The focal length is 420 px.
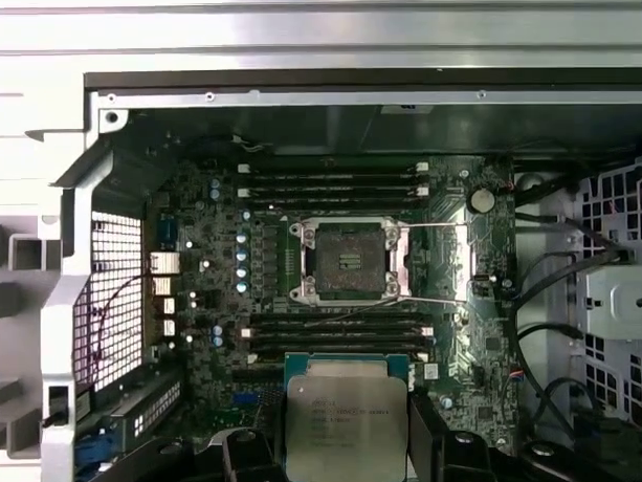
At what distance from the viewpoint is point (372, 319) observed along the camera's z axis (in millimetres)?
351

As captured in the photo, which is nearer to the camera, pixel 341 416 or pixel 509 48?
pixel 341 416

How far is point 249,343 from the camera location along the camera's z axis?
336mm

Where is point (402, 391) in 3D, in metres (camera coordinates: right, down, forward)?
(0.029, 0.053, 0.146)

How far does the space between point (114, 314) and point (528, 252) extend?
0.338 metres

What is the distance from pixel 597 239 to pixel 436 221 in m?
0.132

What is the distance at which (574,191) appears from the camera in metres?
0.370

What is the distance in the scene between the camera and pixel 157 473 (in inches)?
3.68

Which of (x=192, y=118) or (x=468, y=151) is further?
(x=468, y=151)

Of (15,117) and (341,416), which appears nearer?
(341,416)

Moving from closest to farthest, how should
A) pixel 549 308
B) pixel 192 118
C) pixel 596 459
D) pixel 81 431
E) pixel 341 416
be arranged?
pixel 341 416 → pixel 81 431 → pixel 192 118 → pixel 596 459 → pixel 549 308

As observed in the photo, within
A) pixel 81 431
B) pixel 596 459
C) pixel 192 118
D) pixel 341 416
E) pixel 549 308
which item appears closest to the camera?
pixel 341 416

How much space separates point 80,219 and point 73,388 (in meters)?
0.087

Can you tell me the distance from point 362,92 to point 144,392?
0.243 meters

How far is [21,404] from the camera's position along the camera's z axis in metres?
0.366

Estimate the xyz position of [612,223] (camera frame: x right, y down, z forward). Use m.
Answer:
(0.231, -0.014, 0.326)

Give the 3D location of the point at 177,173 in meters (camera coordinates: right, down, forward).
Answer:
(-0.123, -0.058, 0.357)

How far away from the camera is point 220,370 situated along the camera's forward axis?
0.353m

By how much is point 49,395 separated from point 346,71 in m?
0.219

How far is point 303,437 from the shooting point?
0.148 meters

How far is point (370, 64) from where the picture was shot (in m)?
0.382

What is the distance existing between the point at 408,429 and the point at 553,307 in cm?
28.2

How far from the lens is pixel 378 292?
352 mm
